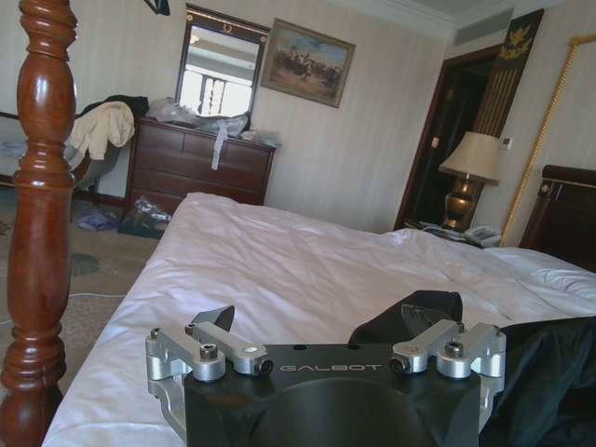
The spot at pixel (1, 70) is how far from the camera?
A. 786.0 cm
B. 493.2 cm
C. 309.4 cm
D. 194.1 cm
C
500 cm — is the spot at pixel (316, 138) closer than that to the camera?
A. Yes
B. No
A
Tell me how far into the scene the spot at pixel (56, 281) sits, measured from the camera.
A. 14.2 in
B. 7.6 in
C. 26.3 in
C
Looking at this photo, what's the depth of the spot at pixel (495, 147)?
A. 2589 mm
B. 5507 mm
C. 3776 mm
A
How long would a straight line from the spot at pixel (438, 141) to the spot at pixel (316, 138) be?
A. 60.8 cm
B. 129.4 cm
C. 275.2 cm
B
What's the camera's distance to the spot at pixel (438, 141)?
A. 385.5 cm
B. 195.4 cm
A
